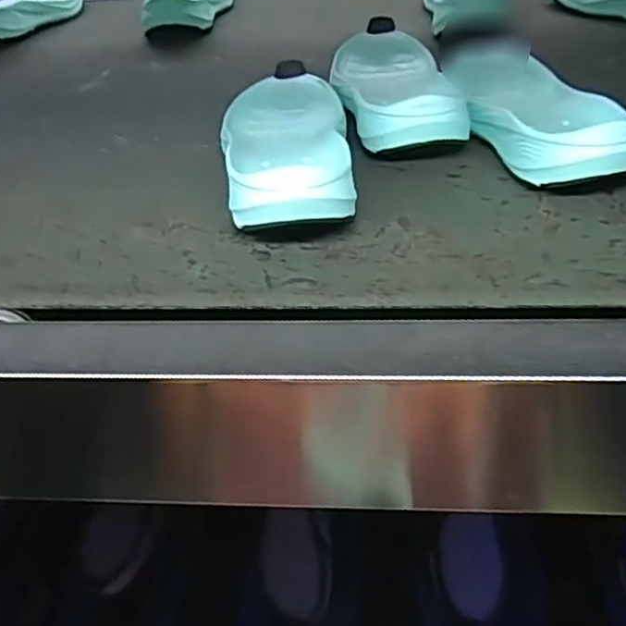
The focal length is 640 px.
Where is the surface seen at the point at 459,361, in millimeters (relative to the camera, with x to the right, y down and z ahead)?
(65, 22, 285)

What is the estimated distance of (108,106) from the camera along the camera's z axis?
1.891ft

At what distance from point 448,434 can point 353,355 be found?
9.54 inches

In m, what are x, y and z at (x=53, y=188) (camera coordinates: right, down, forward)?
(-0.181, -0.086, 0.452)

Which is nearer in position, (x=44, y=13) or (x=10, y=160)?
(x=10, y=160)

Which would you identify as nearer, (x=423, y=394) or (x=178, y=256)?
(x=178, y=256)

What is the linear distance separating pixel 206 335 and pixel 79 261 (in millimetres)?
110

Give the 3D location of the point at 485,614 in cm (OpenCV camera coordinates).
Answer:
(18.2, 31.7, 66.3)

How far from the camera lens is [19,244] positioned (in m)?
0.394

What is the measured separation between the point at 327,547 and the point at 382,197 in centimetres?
43.3

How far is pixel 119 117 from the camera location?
0.555 meters

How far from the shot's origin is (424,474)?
498 millimetres

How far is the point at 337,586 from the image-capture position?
0.690 meters

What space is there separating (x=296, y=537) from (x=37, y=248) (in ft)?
1.449

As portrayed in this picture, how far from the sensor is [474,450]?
1.658ft

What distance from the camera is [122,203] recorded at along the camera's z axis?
1.414ft

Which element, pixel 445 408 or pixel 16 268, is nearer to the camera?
pixel 16 268

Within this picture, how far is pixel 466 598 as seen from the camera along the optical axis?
2.190 ft

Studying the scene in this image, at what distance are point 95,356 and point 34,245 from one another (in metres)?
0.122

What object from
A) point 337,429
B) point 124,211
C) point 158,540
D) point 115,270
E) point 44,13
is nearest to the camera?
point 115,270

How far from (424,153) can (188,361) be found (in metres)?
0.262

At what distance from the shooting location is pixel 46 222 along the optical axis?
1.346 feet

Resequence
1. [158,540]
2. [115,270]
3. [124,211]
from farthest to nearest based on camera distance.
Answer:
1. [158,540]
2. [124,211]
3. [115,270]
